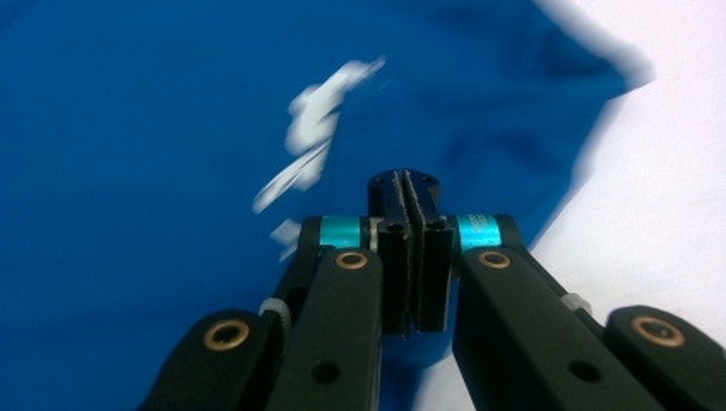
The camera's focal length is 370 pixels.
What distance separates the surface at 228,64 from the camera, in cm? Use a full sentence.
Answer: The surface at 228,64 lies at roughly 17.3 centimeters from the camera.
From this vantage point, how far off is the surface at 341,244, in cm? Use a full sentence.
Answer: The surface at 341,244 appears at a camera distance of 9.0 centimeters.
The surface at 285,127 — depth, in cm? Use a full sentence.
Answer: From the lens, the surface at 285,127 is about 15.6 centimeters away.
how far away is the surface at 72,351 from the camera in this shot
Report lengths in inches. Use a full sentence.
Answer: Relative to the camera, the surface at 72,351 sits at a depth of 4.6 inches.
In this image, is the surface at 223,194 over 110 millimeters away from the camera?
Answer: yes
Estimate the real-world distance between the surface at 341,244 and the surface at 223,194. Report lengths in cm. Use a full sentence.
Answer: Going straight from the surface at 341,244 to the surface at 223,194 covers 7.2 centimeters.
